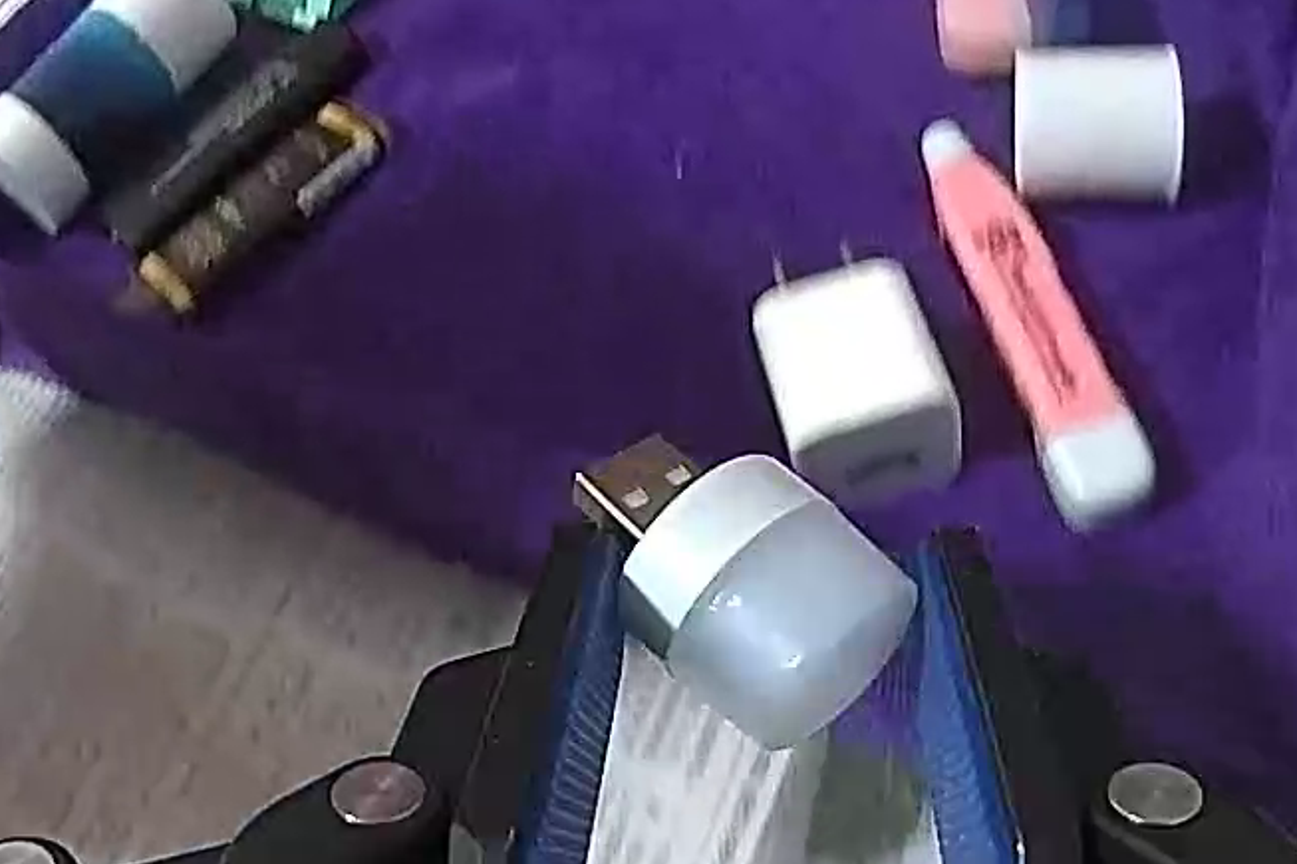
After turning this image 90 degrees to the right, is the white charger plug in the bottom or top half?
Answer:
bottom
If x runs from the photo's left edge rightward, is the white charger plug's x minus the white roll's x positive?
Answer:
no
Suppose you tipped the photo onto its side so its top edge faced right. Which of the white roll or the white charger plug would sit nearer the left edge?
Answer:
the white charger plug
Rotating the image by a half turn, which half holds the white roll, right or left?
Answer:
left
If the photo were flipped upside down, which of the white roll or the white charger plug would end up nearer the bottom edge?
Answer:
the white roll
